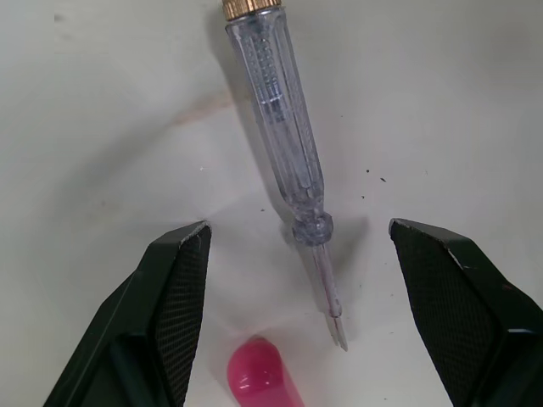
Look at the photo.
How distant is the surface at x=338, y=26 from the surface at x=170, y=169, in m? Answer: 0.057 meters.
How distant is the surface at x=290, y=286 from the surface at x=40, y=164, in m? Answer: 0.083 meters.
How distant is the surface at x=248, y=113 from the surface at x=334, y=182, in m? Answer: 0.034 meters.
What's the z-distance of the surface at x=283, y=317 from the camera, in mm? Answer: 123 millimeters.
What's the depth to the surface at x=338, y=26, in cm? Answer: 8.2 centimeters.
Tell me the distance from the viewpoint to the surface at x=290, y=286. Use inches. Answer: 4.6 inches.
